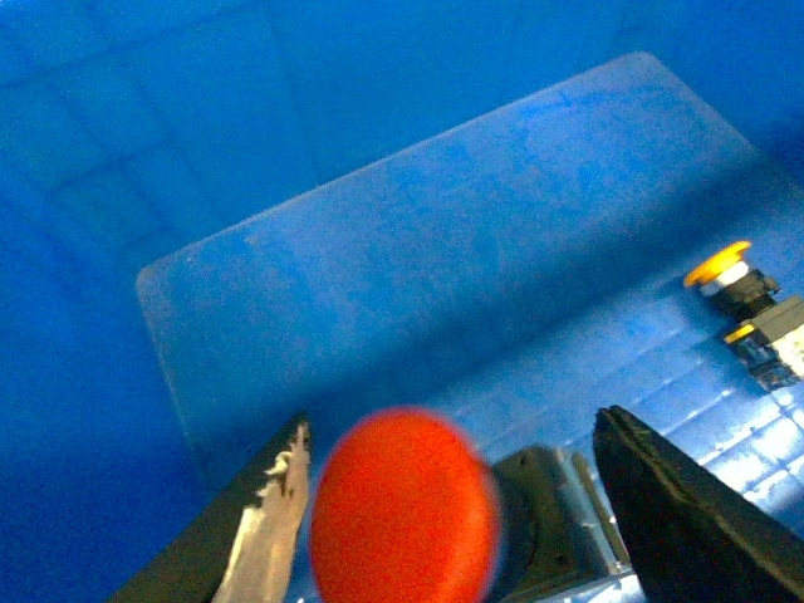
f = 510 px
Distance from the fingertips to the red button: 0.022 m.
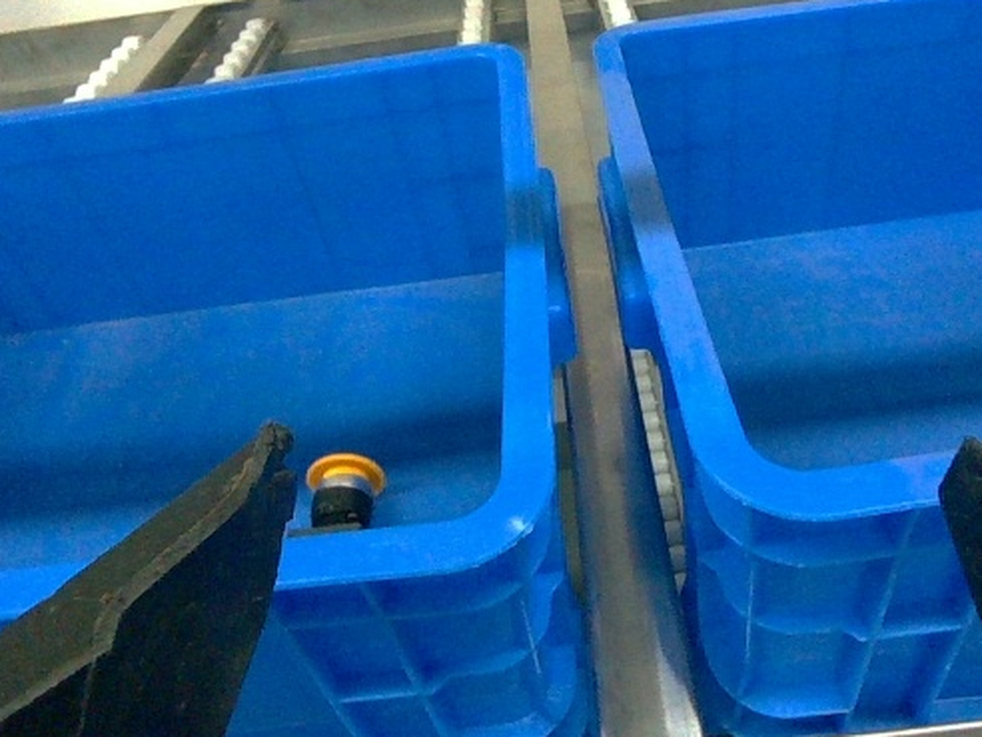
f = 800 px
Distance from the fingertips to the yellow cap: 0.325 m.
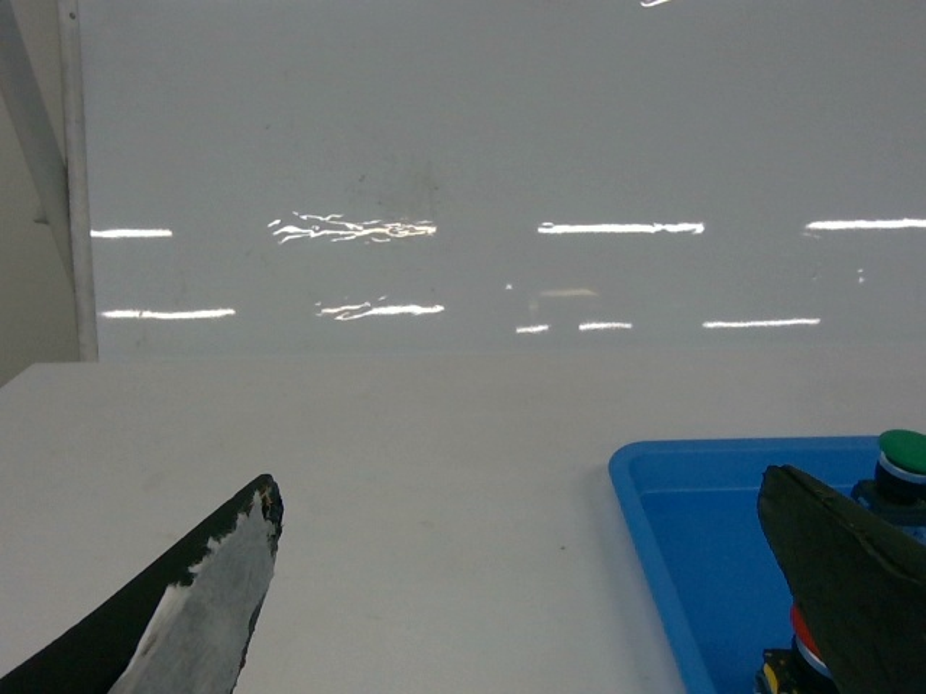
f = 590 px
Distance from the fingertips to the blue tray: 0.365 m.
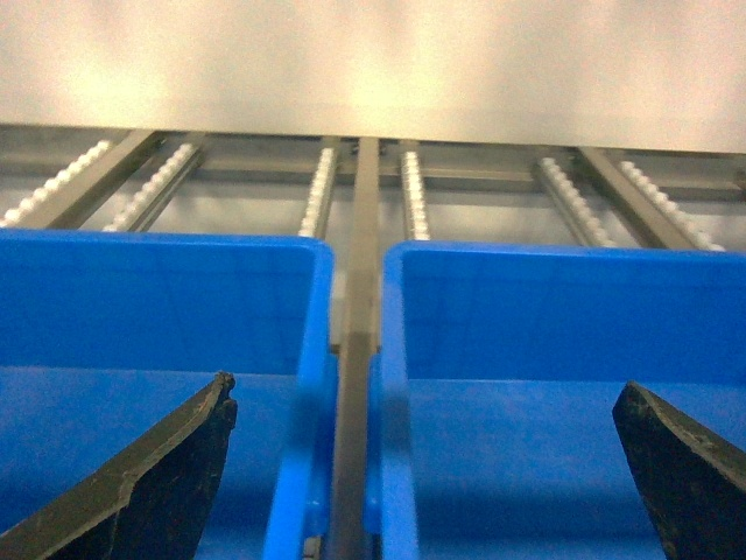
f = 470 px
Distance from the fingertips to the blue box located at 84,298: 0.404 m.
